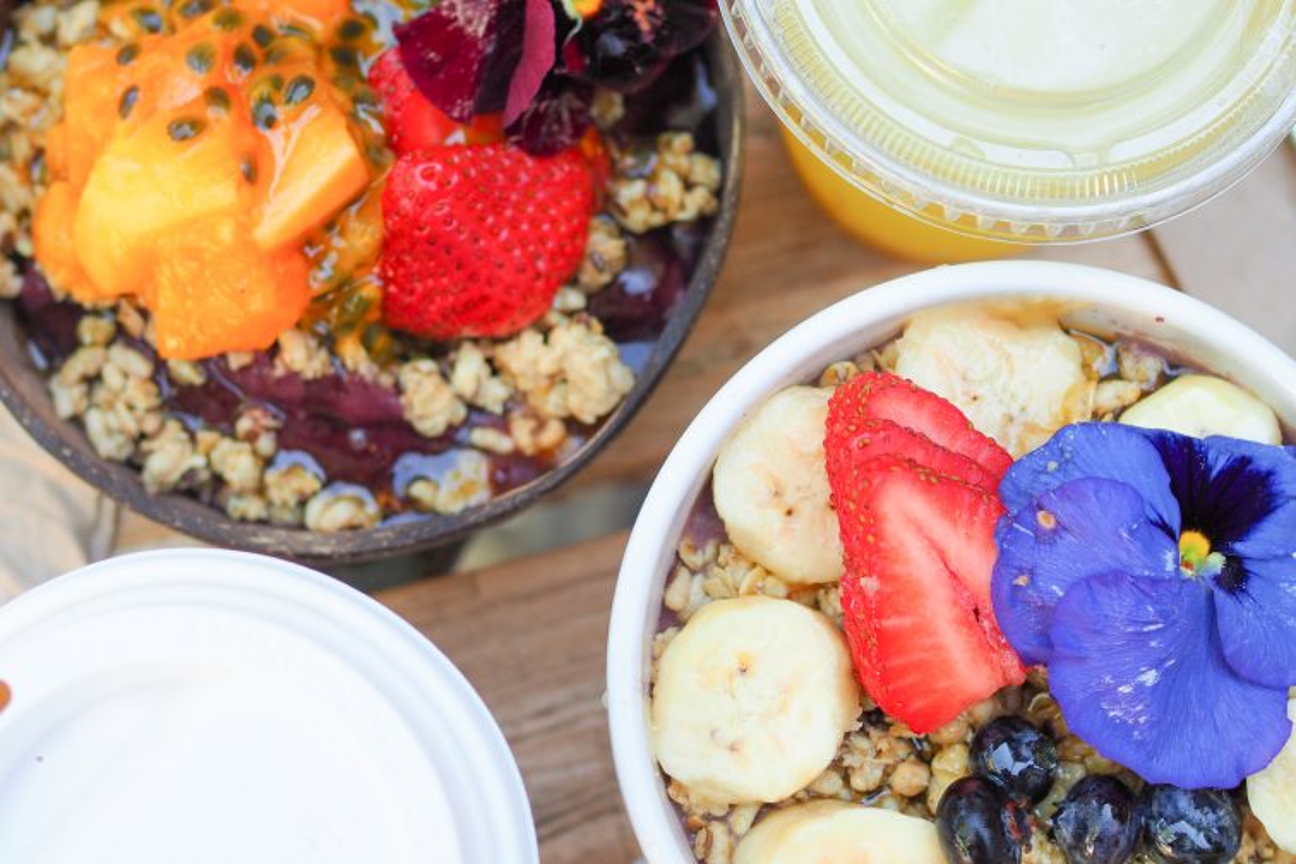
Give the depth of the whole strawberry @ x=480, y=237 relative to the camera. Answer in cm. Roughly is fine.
I'd estimate 37 cm.
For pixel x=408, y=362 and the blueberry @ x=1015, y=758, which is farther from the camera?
Looks like pixel x=408, y=362.
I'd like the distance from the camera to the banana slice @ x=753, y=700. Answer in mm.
Close to 324 mm.
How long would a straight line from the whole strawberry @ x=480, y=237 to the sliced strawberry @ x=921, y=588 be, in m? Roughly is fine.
The distance is about 0.10 m.
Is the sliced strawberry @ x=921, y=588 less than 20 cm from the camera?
nope
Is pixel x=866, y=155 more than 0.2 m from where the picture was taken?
yep
